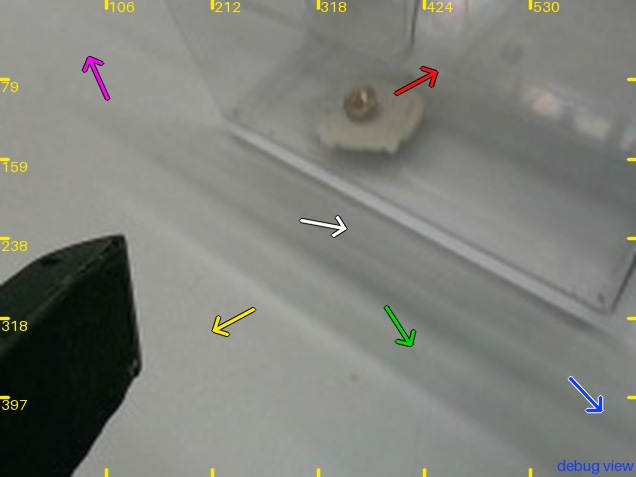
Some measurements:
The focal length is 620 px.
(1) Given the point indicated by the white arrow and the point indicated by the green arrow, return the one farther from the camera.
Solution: the point indicated by the white arrow
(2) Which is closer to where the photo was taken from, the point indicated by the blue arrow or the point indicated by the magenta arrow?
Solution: the point indicated by the blue arrow
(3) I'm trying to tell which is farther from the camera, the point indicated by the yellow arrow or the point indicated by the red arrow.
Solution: the point indicated by the red arrow
